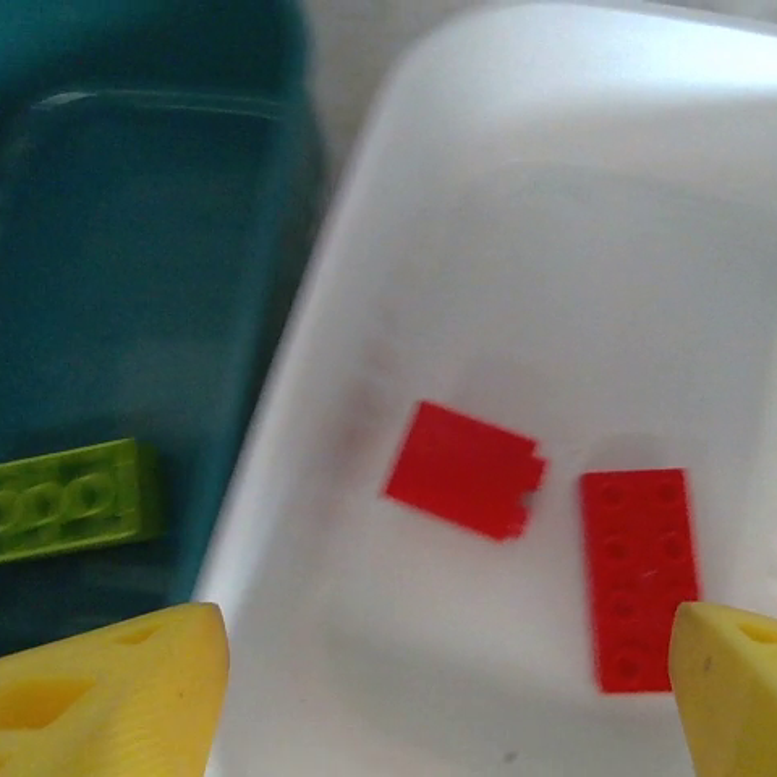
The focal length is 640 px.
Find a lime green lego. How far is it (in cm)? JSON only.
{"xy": [86, 497], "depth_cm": 20.6}
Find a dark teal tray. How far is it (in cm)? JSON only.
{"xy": [112, 306], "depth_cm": 24.5}
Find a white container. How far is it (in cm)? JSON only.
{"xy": [645, 238], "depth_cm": 23.2}
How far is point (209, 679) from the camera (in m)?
0.087
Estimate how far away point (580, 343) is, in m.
0.225
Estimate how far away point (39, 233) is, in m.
0.256
